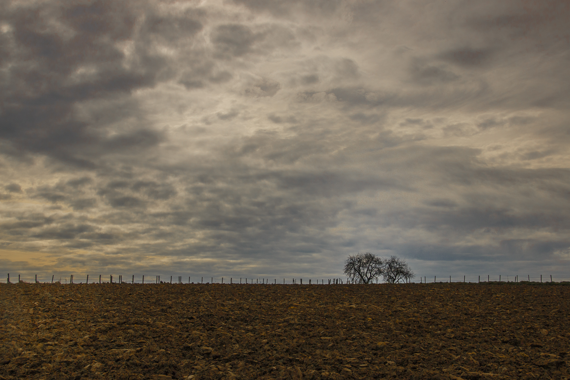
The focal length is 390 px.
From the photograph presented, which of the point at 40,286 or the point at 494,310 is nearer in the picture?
the point at 494,310

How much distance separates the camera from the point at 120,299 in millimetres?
28438

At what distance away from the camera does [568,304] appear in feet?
95.3

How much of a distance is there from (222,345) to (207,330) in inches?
100

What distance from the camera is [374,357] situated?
58.9 ft

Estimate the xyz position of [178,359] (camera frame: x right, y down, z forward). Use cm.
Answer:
(-486, 775, 1783)

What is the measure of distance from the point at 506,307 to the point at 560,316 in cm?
325

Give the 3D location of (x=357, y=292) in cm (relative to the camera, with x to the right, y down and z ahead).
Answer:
(661, 929, 3541)

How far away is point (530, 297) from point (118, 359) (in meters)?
31.6

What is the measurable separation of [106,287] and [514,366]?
30909 mm

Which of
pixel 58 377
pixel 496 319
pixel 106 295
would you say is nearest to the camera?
pixel 58 377

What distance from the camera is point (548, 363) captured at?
1736 centimetres

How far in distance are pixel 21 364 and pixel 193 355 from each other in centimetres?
731

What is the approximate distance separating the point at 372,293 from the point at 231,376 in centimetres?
2124

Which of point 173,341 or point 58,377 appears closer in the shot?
point 58,377

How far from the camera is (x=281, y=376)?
15.9m

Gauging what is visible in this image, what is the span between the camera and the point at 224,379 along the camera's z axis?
1576 centimetres

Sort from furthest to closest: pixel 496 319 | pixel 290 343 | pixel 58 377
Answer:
pixel 496 319 → pixel 290 343 → pixel 58 377

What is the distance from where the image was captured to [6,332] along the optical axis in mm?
20219

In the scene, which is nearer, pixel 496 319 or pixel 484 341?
pixel 484 341

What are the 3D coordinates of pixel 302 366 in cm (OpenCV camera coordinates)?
(76, 771, 1700)

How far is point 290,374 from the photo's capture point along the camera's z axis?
16094mm

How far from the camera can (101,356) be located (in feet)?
59.0
